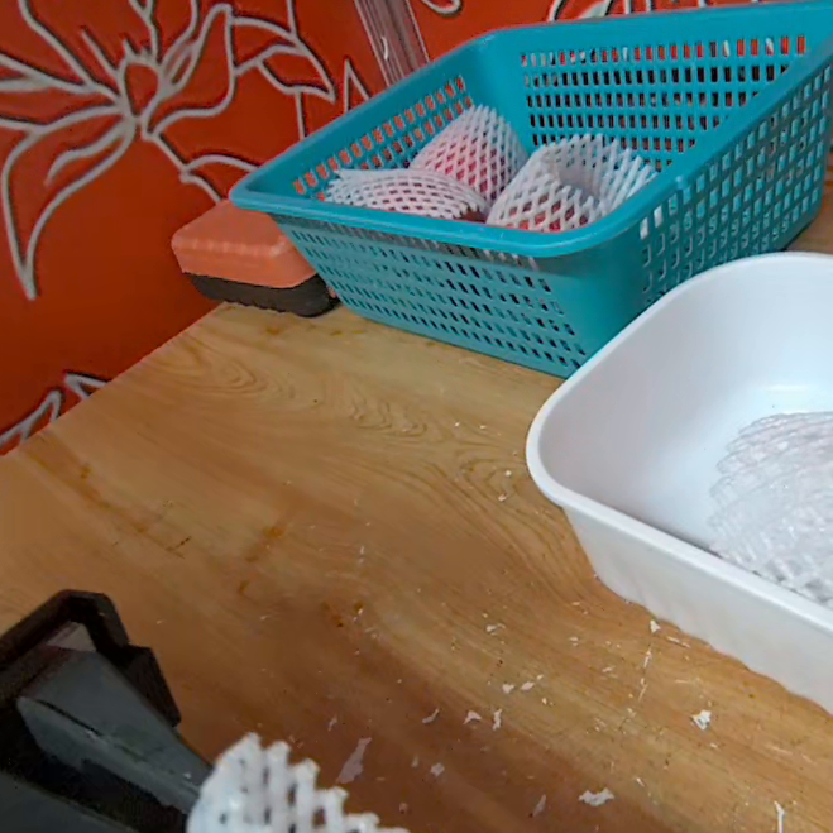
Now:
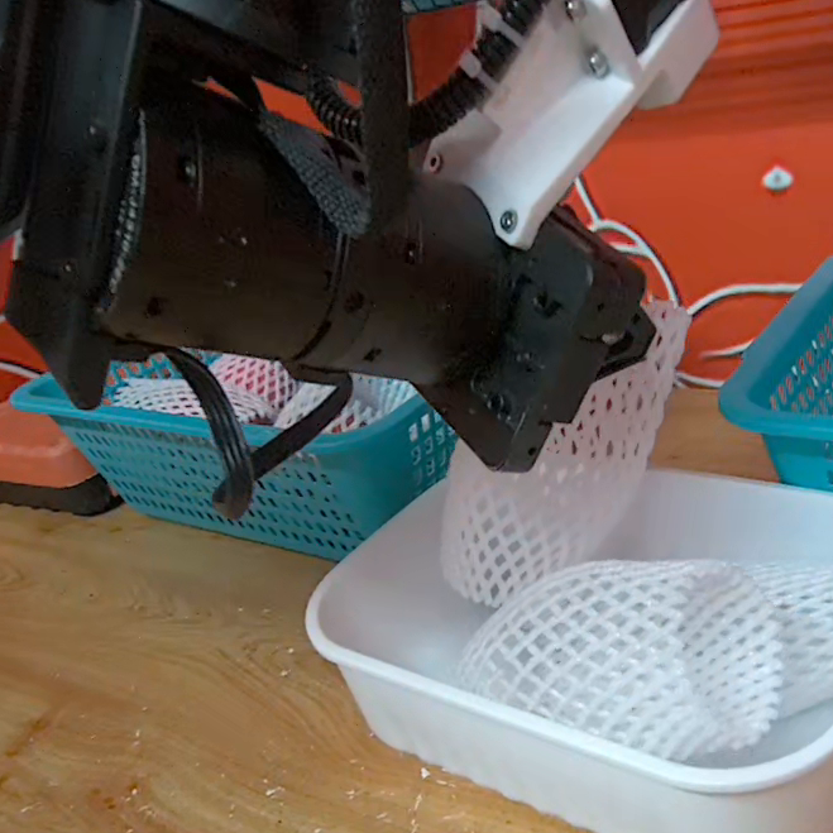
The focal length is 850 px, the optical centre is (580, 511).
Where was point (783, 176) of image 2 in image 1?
out of view
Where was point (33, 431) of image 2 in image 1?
[254, 229]
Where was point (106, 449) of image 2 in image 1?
[323, 248]
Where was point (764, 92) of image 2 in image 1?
out of view
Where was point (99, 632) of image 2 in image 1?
[324, 440]
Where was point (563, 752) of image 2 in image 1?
out of view
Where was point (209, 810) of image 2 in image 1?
[431, 641]
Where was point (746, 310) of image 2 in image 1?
out of view
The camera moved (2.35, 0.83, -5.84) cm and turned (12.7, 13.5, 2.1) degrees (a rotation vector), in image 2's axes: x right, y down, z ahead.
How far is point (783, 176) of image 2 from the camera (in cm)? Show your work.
Match in image 1: out of view, so can't triangulate
Estimated depth ≈ 58.8 cm
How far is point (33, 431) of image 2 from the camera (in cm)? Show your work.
Match in image 1: (254, 229)
Lens distortion: small, but non-square pixels can throw off triangulation
Estimated depth ≈ 66.4 cm
